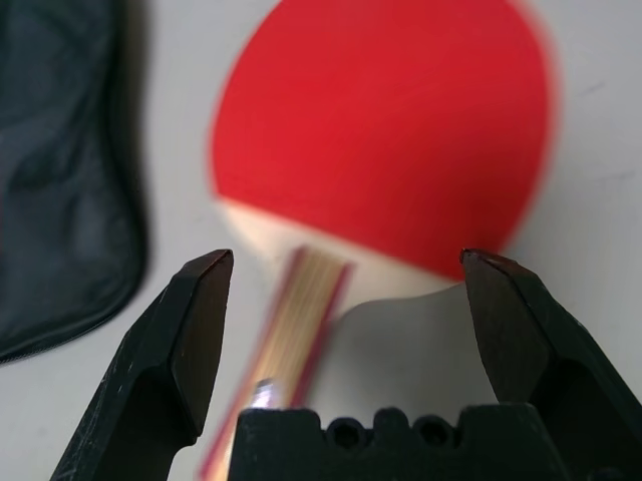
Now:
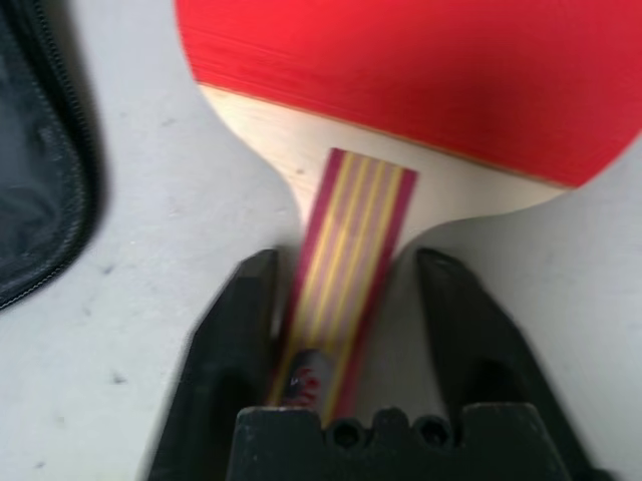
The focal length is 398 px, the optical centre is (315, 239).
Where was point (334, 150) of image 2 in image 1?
[303, 246]
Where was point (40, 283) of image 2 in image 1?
[96, 325]
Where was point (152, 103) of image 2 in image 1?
[187, 207]
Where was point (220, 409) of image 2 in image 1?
on the gripper
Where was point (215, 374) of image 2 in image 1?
on the gripper
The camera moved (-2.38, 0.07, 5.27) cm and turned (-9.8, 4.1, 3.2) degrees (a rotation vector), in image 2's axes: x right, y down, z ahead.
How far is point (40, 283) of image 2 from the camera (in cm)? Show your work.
In image 1: (96, 325)
Lens distortion: small
Without the rotation = (96, 325) rotated by (9.8, -4.1, -3.2) degrees = (67, 271)
Disparity in x = 67 − 40 = 27 px
Pixels from centre = 67 − 315 = -248 px
Depth = (focal length × move right − pixels from centre × move ahead) ÷ disparity = (398 × (-2.38) − (-248) × 5.27) ÷ 27 = (-947.24 − (-1306.96)) ÷ 27 = 359.72 ÷ 27 = 13.3 cm
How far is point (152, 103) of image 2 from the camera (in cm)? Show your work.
In image 1: (187, 207)
Lens distortion: small
Without the rotation = (187, 207) rotated by (9.8, -4.1, -3.2) degrees = (147, 144)
Disparity in y = 144 − 103 = 41 px
Pixels from centre = 144 − 239 = -95 px
Depth = (focal length × move down − pixels from centre × move ahead) ÷ disparity = (398 × 0.07 − (-95) × 5.27) ÷ 41 = (27.86 − (-500.65)) ÷ 41 = 528.51 ÷ 41 = 12.9 cm
